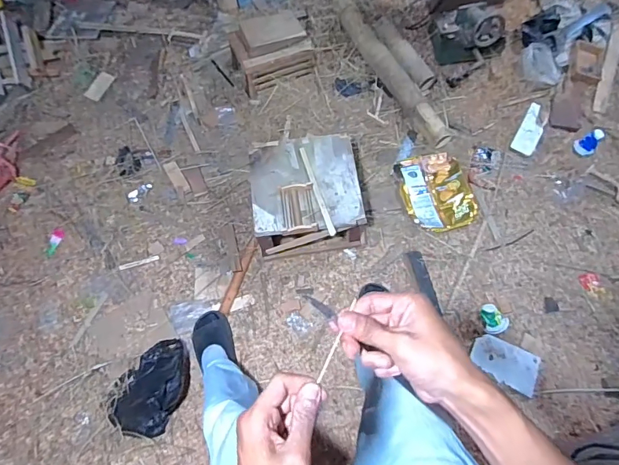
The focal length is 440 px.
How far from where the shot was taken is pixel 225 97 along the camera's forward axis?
157.4 centimetres

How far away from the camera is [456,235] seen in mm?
1353

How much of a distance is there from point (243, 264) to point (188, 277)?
16.0 cm

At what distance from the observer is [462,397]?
35.2 centimetres

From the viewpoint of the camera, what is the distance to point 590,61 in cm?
157.2

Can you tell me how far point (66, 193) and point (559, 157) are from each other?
1.605 m

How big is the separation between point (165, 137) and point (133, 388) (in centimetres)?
83.8

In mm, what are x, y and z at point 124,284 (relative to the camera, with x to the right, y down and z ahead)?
(-530, 150, 1273)

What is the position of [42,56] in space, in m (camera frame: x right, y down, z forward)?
(-0.938, -0.620, 1.562)

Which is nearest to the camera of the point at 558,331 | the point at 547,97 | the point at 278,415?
the point at 278,415

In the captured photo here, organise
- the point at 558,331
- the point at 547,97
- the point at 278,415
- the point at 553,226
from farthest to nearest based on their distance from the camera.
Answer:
the point at 547,97 > the point at 553,226 > the point at 558,331 > the point at 278,415

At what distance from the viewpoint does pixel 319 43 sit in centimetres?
157.6

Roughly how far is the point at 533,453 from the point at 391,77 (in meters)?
1.368

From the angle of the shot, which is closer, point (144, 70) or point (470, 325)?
point (470, 325)

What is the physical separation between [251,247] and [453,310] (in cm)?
61.6

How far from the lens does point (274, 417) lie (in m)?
0.358

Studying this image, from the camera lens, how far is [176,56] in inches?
64.15

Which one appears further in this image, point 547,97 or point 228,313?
point 547,97

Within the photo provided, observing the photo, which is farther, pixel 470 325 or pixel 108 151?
pixel 108 151

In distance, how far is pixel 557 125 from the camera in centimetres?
150.6

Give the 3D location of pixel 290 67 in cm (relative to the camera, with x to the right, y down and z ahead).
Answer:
(-6.6, -57.0, 153.2)

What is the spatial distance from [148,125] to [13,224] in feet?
1.713

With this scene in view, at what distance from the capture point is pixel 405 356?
358 mm
